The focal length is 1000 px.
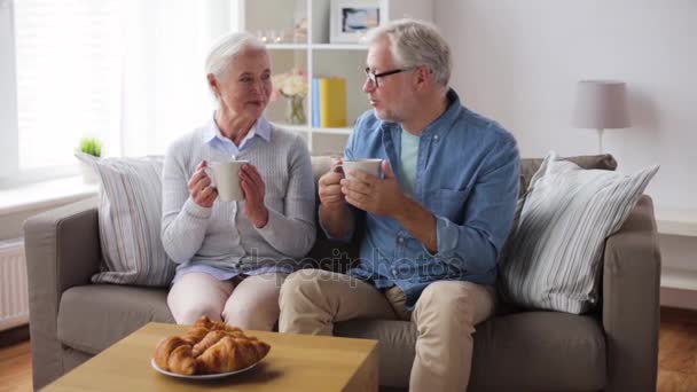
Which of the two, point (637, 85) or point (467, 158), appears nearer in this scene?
point (467, 158)

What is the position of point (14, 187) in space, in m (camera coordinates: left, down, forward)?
(1.37, -0.04, 4.08)

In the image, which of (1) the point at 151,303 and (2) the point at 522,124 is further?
(2) the point at 522,124

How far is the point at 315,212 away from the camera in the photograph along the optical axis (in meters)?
2.96

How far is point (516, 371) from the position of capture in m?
2.46

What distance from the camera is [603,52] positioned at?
416 cm

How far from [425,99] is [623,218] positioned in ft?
1.96

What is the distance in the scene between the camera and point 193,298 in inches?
103

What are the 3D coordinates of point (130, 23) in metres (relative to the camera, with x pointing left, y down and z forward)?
(0.91, -0.72, 4.17)

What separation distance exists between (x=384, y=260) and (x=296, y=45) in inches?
78.0

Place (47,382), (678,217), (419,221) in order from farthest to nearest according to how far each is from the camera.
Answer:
(678,217)
(47,382)
(419,221)

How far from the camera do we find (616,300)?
2.47 metres

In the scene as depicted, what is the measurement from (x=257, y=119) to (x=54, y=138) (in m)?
1.77

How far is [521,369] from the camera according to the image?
8.08 ft

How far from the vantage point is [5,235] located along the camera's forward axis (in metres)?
3.74

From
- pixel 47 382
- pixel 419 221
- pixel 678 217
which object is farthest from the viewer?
pixel 678 217

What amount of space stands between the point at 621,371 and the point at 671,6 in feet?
6.66

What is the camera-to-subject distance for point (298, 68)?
15.4 feet

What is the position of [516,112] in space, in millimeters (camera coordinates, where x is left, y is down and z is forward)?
(-735, -364, 4371)

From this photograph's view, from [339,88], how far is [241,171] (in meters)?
2.02

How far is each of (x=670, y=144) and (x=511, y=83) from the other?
0.72 m

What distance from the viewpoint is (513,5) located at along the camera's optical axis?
4316 millimetres

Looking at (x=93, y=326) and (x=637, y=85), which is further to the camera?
(x=637, y=85)
